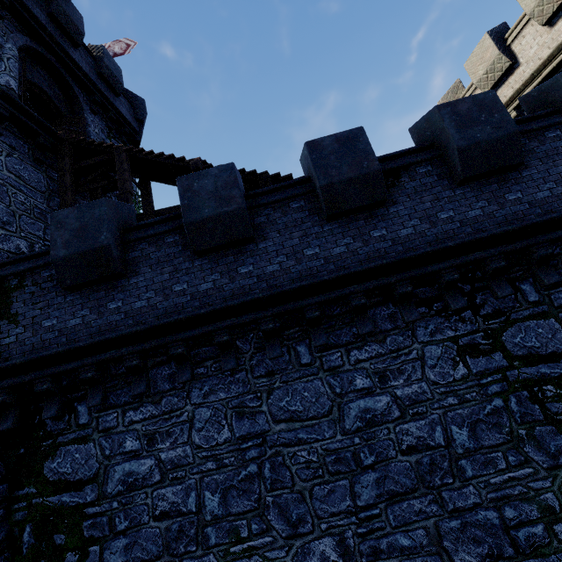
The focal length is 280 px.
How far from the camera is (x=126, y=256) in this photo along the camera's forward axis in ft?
21.3

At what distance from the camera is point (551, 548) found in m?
4.88

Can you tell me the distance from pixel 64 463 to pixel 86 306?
3.31 meters

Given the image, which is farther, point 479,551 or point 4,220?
point 4,220

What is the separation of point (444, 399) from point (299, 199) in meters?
5.17

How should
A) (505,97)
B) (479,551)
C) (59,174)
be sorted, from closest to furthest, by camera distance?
(479,551) → (59,174) → (505,97)

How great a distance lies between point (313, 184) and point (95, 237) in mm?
4969

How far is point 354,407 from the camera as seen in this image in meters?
5.71

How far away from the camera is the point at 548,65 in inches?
402

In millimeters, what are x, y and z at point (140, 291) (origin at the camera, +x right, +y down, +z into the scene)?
(-3107, 244, 6234)

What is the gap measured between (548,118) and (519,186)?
2008 millimetres

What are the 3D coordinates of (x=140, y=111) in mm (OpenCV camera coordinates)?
(-8299, -10006, 16547)

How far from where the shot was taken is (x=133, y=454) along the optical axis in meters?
5.85

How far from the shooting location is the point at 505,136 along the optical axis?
5906mm

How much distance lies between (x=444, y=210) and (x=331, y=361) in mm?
4099

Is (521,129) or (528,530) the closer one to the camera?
(528,530)

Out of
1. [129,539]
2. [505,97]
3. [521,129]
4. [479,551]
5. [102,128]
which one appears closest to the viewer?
[479,551]

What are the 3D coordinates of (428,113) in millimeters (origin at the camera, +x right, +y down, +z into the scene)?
(3427, -3874, 6508)

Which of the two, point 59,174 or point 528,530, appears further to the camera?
point 59,174

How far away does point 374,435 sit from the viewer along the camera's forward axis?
5.56 m

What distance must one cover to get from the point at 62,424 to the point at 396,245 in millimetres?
8207

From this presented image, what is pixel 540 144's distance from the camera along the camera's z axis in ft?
20.8

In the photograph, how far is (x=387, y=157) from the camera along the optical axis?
21.7ft
